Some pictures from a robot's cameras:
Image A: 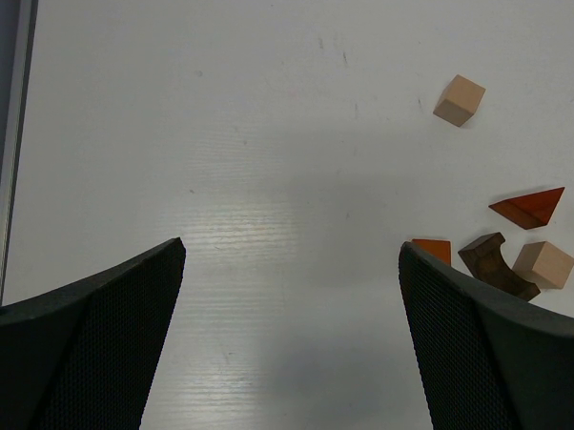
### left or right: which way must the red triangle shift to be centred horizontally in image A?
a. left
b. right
a

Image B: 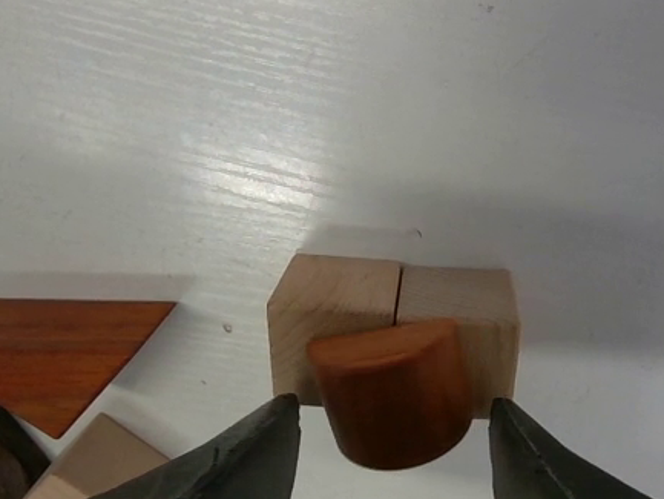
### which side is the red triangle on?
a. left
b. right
a

